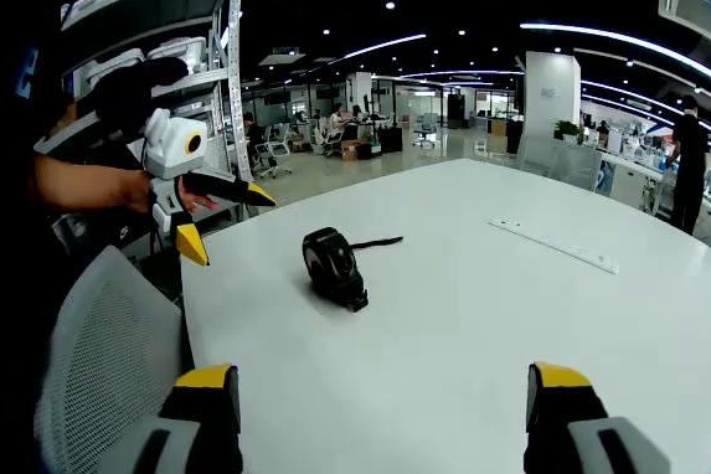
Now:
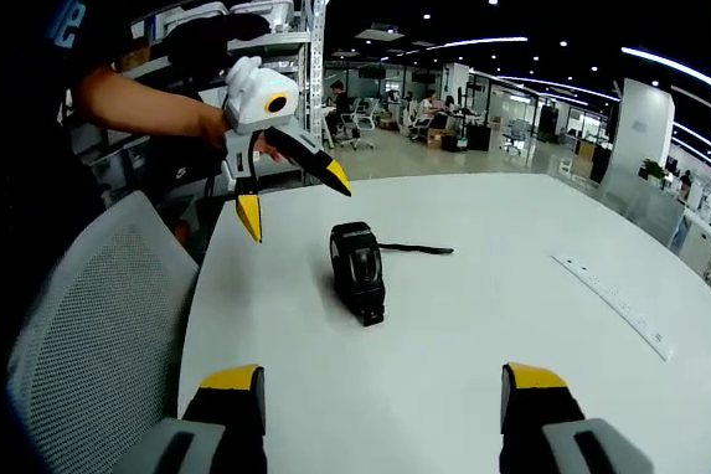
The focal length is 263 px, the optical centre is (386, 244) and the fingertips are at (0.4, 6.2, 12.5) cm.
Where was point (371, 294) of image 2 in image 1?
[352, 284]
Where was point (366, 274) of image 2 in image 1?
[346, 267]
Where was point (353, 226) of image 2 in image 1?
[322, 232]
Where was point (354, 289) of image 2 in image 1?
[337, 283]
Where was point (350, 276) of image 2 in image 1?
[332, 271]
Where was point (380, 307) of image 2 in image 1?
[363, 293]
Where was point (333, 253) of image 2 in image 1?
[308, 259]
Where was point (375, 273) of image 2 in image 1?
[352, 265]
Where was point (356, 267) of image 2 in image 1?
[336, 262]
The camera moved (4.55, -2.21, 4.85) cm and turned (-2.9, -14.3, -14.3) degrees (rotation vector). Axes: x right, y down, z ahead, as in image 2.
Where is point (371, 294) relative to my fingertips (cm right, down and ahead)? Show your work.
Match in image 1: (352, 284)
Lens distortion: small
Corrected for the turn = (352, 284) rotated by (2.9, 14.3, 14.3) degrees = (410, 269)
Shift in x = 410 − 371 = 39 px
Pixels from centre = 410 − 386 = 24 px
Depth = (focal length × move right − pixels from centre × move ahead) ÷ shift = (263 × 4.55 − 24 × 4.85) ÷ 39 = (1196.65 − 116.4) ÷ 39 = 1080.25 ÷ 39 = 27.7 cm
Right of the camera ≈ -1.5 cm
Down from the camera ≈ 5.4 cm
Offset = (right, down, depth) − fingertips = (-1.5, 5.4, 27.7) − (0.4, 6.2, 12.5) = (-1.9, -0.8, 15.2) cm
Is that point where the fingertips would close? no
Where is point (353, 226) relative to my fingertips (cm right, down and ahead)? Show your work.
Match in image 1: (322, 232)
Lens distortion: small
Corrected for the turn = (322, 232) rotated by (2.9, 14.3, 14.3) degrees = (395, 212)
Shift in x = 395 − 353 = 42 px
Pixels from centre = 395 − 386 = 9 px
Depth = (focal length × move right − pixels from centre × move ahead) ÷ shift = (263 × 4.55 − 9 × 4.85) ÷ 42 = (1196.65 − 43.65) ÷ 42 = 1153 ÷ 42 = 27.5 cm
Right of the camera = (x − centre x) × depth ÷ focal length = (353 − 386) × 27.5 ÷ 263 = -3.5 cm
Down from the camera = (y − centre y) × depth ÷ focal length = (226 − 244) × 27.5 ÷ 263 = -1.9 cm
Offset = (right, down, depth) − fingertips = (-3.5, -1.9, 27.5) − (0.4, 6.2, 12.5) = (-3.9, -8.1, 15.0) cm
Is that point where the fingertips would close? no
